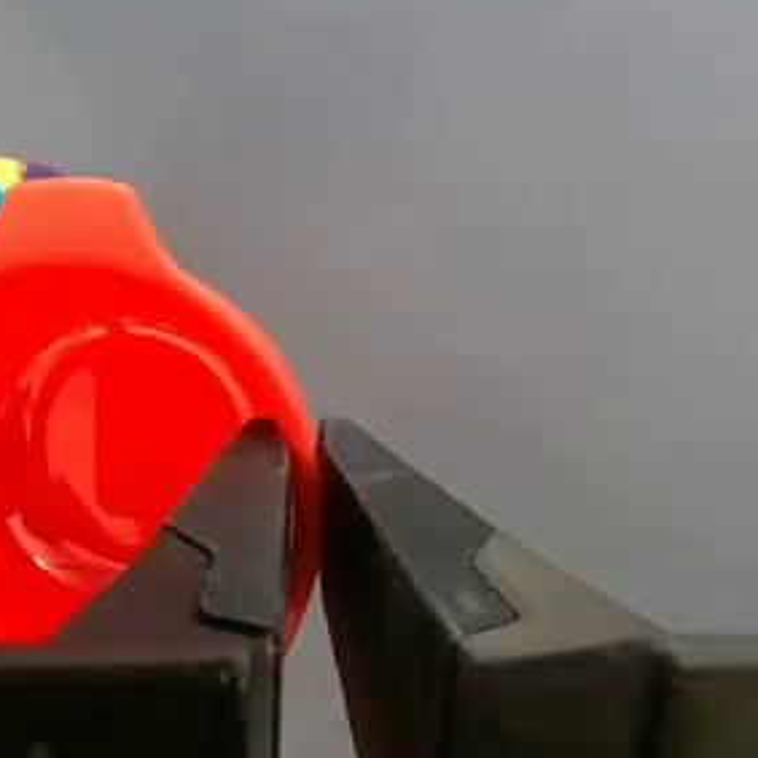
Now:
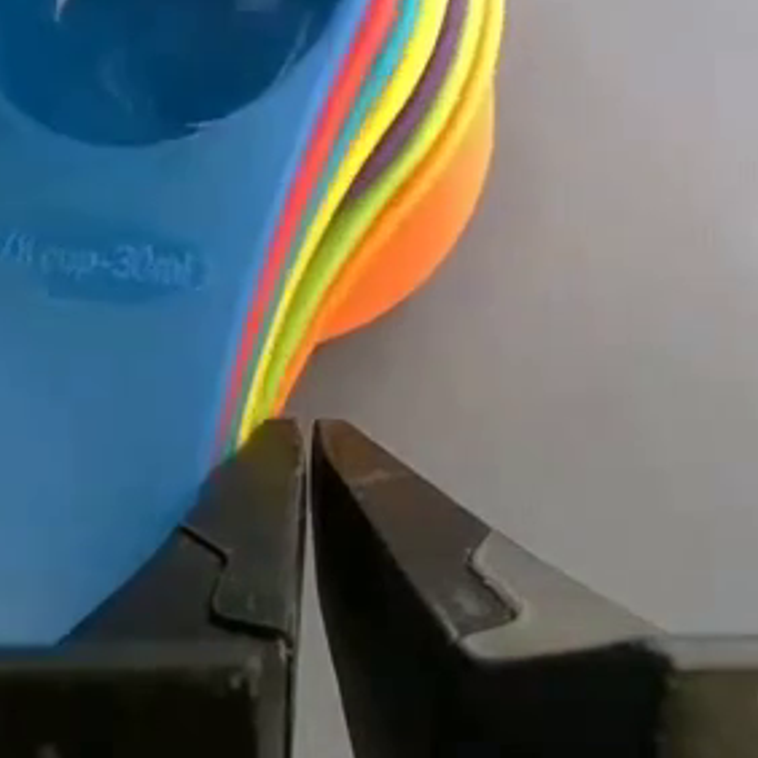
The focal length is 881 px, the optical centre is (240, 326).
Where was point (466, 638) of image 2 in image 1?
on the gripper
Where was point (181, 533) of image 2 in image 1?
on the gripper
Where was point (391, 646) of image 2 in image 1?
on the gripper
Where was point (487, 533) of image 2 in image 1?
on the gripper
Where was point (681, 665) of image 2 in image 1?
on the gripper
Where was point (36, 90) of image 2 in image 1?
moved
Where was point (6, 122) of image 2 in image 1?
moved
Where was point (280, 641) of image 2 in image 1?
on the gripper
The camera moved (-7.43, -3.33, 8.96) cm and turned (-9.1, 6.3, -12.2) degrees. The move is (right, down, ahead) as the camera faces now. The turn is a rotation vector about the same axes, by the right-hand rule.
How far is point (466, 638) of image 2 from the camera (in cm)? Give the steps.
Same point in image 1: it moves with the camera, so can't triangulate
Depth ~ 5.8 cm
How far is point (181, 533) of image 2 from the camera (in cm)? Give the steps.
Same point in image 1: it moves with the camera, so can't triangulate
Depth ~ 7.5 cm
